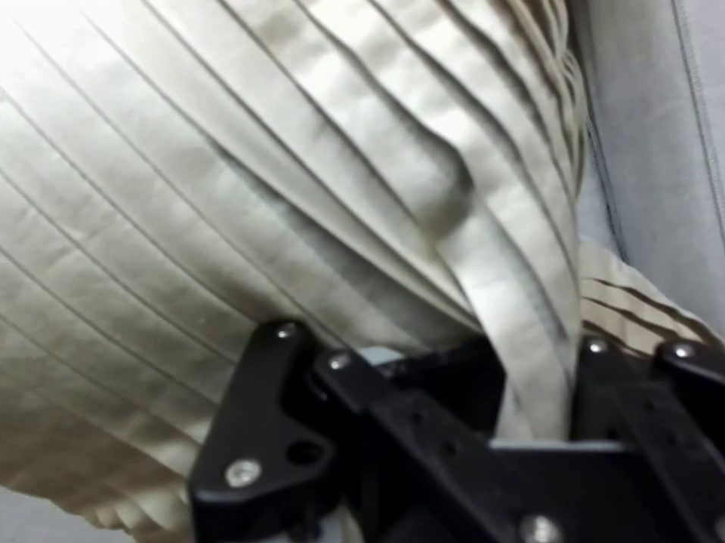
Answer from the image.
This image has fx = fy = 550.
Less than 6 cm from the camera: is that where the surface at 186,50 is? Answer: No.
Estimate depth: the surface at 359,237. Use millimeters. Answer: 109 mm.
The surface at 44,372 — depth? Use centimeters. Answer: 12.3 cm.
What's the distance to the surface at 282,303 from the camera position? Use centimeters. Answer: 11.7 cm.
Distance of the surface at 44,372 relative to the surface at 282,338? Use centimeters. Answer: 5.3 cm.
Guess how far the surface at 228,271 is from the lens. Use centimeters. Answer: 11.4 cm.
